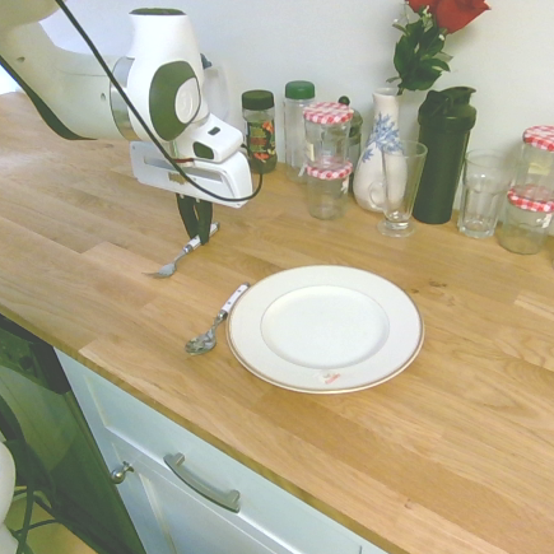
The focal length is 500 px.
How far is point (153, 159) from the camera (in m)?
0.759
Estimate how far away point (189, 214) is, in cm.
80.9
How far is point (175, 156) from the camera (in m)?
0.699
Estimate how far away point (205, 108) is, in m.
0.690
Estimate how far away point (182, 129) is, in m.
0.604
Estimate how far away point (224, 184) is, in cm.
72.3
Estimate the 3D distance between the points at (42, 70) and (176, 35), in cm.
15.8
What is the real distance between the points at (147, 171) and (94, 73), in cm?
22.1
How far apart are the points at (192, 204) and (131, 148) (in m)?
0.119
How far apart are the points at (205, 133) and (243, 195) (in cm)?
9.9
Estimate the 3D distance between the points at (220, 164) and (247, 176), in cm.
4.9
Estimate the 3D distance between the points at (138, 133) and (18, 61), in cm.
13.0
